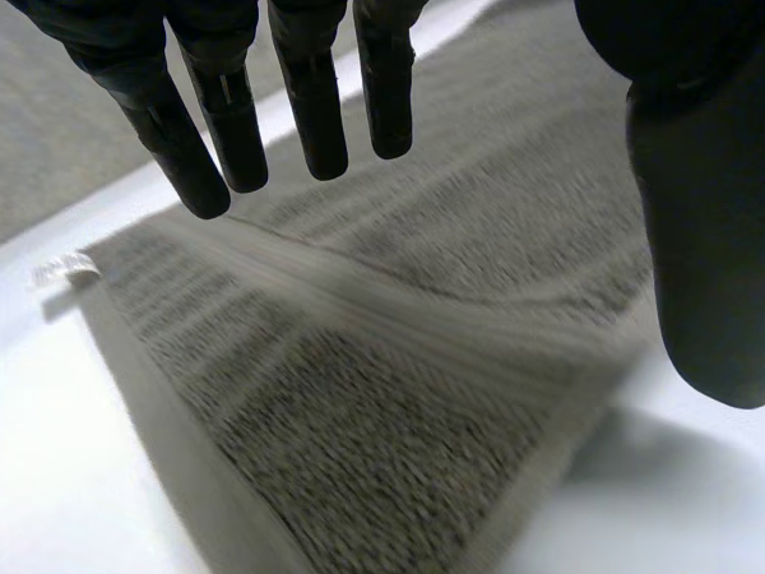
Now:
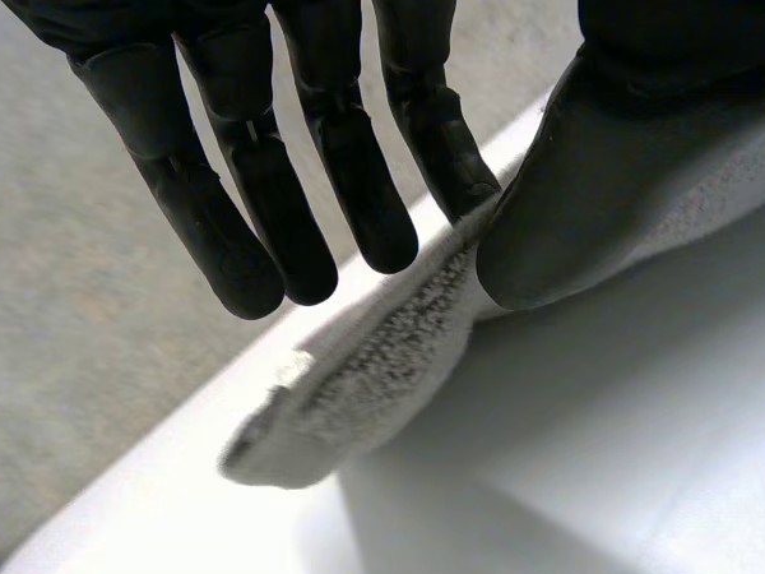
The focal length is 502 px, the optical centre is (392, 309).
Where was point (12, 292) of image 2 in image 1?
out of view
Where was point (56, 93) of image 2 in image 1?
out of view
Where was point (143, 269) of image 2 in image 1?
out of view
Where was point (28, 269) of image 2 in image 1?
out of view
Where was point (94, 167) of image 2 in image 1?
out of view
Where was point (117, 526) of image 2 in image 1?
out of view
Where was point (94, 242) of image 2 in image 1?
out of view
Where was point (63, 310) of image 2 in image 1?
out of view
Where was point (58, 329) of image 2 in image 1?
out of view
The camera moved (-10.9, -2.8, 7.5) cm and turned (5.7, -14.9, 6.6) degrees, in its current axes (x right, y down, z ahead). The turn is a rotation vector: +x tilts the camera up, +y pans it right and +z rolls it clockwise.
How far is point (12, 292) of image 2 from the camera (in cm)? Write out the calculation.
Same point in image 1: out of view, so can't triangulate
Estimated depth ≈ 51.4 cm
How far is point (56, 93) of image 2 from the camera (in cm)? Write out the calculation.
Same point in image 1: out of view, so can't triangulate
Estimated depth ≈ 51.8 cm
